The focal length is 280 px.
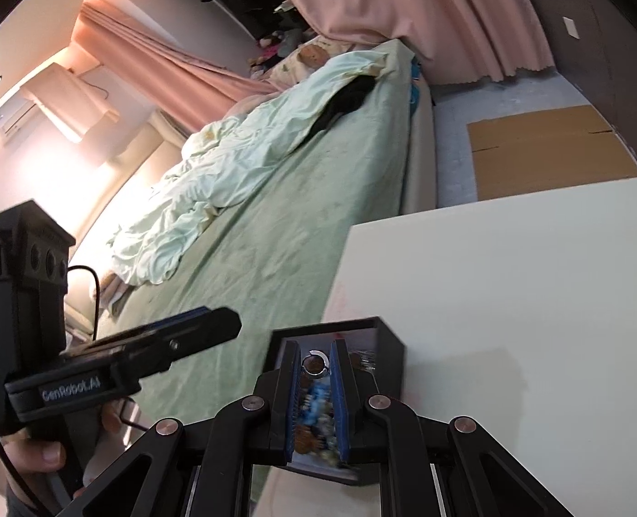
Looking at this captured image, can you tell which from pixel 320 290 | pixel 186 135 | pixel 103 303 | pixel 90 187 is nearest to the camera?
pixel 320 290

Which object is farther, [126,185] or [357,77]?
[126,185]

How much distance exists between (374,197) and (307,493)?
0.41m

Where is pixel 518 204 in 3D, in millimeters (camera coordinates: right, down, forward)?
(199, -58, 225)

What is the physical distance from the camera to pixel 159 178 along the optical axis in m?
1.95

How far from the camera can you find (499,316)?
0.18 meters

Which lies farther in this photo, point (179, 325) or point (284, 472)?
point (284, 472)

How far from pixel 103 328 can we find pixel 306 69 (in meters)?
1.86

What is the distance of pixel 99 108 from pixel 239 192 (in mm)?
2005

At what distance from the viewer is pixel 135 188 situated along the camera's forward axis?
1802 mm

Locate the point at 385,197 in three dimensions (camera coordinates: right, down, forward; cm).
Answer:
(11.8, -10.9, 47.6)

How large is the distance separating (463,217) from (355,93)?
0.56 meters

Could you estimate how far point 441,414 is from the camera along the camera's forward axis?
167 millimetres

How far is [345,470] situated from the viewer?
157mm

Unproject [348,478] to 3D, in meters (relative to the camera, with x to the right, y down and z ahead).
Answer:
(0.019, 0.128, 0.126)

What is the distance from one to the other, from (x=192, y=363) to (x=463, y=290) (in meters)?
0.41

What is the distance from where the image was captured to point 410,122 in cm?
80.6

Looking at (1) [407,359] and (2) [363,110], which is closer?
(1) [407,359]

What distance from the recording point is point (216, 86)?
1.63 meters

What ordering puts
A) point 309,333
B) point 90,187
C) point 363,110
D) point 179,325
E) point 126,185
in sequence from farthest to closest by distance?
1. point 126,185
2. point 90,187
3. point 363,110
4. point 309,333
5. point 179,325

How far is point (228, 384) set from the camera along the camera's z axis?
325 mm

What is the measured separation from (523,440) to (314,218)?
1.281 ft

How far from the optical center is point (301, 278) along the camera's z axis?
36.7 centimetres
